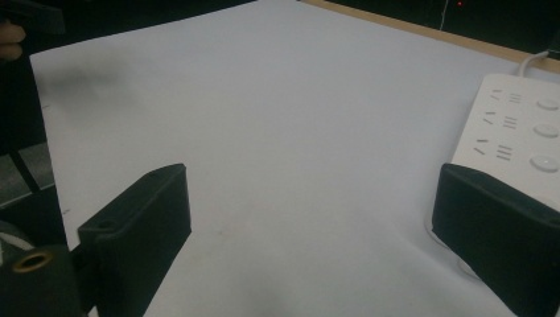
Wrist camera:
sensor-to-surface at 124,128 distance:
29.3 cm.
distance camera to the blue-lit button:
No blue-lit button in view.
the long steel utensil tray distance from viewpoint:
No long steel utensil tray visible.
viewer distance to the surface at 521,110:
23.1 cm.
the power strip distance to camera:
21.0 cm.
